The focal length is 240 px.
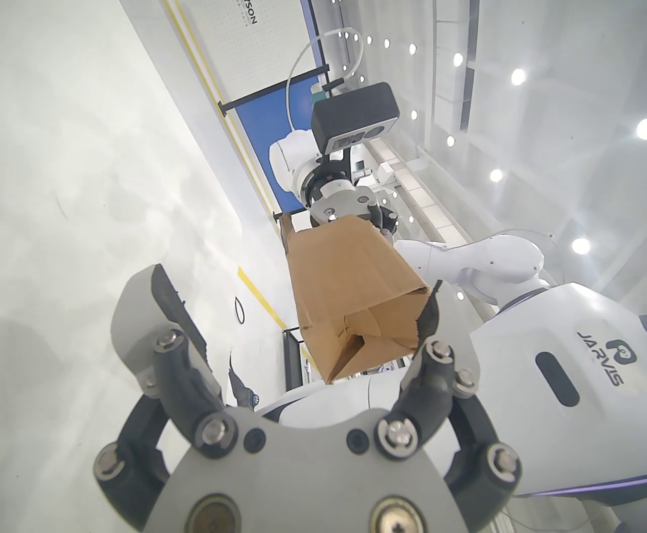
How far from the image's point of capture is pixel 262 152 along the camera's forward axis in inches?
113.63

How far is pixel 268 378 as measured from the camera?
194.2 centimetres

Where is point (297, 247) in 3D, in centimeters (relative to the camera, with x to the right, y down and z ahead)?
(-0.9, -2.0, 20.3)

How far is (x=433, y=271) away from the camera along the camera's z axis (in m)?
0.507

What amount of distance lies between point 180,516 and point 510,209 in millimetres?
5617

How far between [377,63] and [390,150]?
2144 mm

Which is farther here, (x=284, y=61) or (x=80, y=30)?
(x=284, y=61)

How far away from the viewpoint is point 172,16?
72.51 inches

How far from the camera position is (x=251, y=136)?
2743 mm

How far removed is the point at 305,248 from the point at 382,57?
7.919 meters

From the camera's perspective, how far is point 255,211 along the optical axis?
2.784 m

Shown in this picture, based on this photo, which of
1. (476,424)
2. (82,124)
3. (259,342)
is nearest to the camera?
(476,424)

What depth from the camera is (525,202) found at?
3.865 metres

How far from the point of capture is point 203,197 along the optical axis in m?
0.450

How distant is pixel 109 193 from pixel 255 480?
0.301 metres

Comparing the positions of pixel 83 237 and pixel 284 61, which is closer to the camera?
pixel 83 237

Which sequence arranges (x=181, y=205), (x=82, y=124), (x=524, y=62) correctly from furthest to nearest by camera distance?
(x=524, y=62) → (x=181, y=205) → (x=82, y=124)

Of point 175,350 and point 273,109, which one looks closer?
point 175,350

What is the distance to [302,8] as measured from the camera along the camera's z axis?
1971 mm

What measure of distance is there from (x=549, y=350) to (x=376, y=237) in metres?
0.315

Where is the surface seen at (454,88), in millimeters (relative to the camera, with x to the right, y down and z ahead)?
(2746, -3468, 4342)

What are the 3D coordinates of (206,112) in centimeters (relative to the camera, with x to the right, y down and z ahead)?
(-94.9, -146.6, 217.5)

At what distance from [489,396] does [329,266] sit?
0.333 metres
